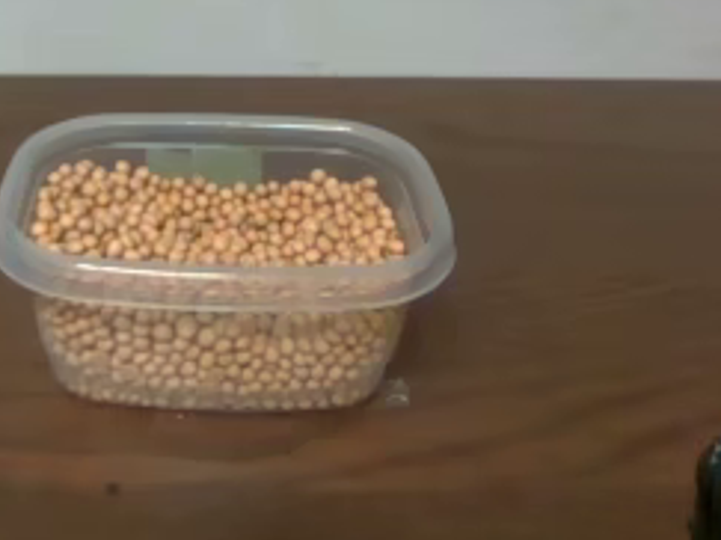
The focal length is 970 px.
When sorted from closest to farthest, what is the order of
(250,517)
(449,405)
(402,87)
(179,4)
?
(250,517), (449,405), (179,4), (402,87)

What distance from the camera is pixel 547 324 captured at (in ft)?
1.41

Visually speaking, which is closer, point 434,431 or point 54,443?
point 54,443

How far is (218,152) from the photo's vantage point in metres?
0.39

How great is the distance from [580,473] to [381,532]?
79 mm

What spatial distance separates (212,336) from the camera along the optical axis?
0.32 metres

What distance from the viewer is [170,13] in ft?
1.92

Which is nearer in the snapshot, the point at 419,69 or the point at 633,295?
the point at 633,295

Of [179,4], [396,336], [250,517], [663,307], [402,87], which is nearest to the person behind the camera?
[250,517]

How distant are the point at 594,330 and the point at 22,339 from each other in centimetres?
23.8

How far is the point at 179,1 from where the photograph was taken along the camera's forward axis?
0.58 metres

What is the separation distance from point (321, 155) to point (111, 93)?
235mm

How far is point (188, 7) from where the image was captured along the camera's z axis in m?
0.59

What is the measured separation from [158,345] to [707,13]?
18.97 inches

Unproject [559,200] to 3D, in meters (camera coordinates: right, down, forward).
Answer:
(0.100, -0.037, 0.522)

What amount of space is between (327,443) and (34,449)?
104mm

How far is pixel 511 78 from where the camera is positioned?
2.142 ft

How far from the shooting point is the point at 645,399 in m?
0.40

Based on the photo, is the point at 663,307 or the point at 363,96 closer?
the point at 663,307

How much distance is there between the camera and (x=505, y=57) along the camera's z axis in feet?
2.13

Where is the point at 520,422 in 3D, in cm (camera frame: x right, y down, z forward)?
(5.7, 5.6, 37.3)

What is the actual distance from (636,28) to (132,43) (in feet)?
1.07

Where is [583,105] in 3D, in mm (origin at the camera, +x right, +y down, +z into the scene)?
(135, -104, 631)
